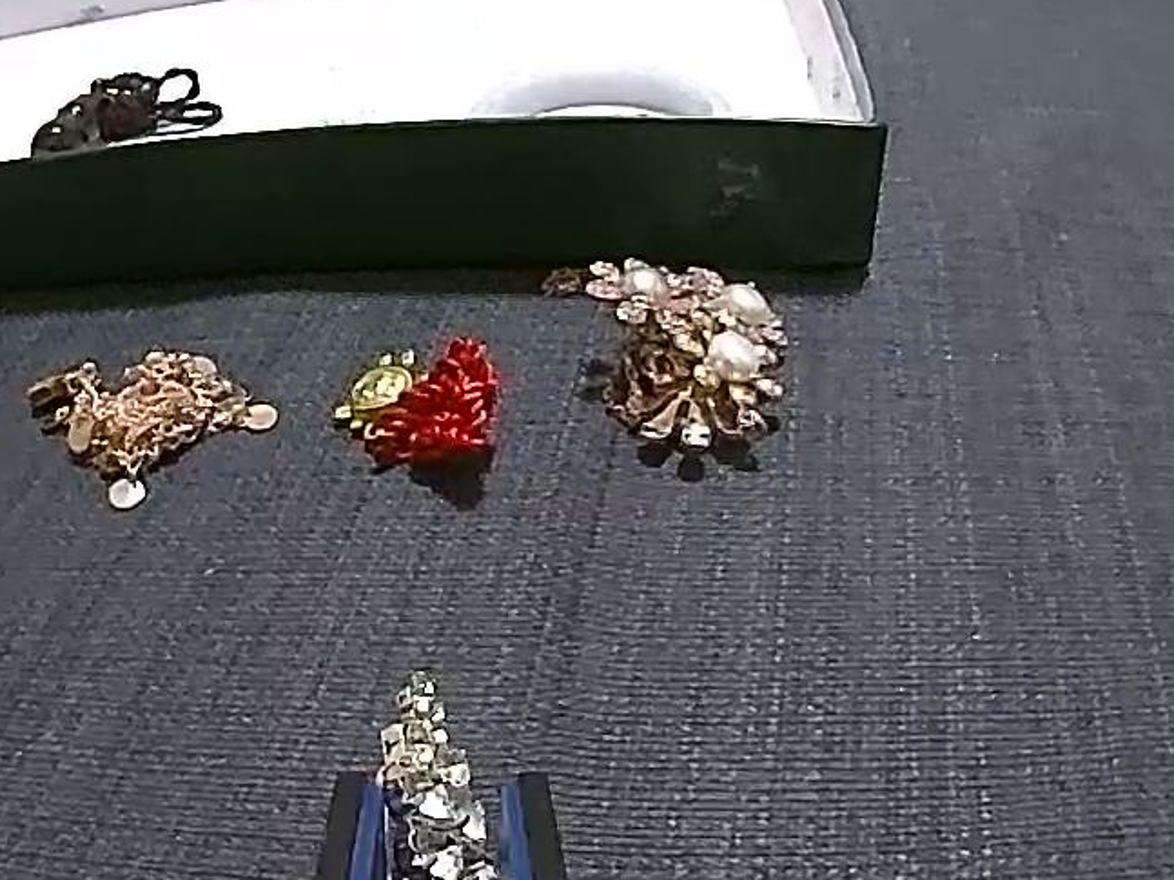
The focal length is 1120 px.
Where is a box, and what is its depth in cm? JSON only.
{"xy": [538, 78], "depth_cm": 28.4}
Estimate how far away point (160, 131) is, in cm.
31.1
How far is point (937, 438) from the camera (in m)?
0.185
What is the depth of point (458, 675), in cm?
16.3
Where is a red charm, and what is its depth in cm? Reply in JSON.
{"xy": [438, 423], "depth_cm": 18.9}
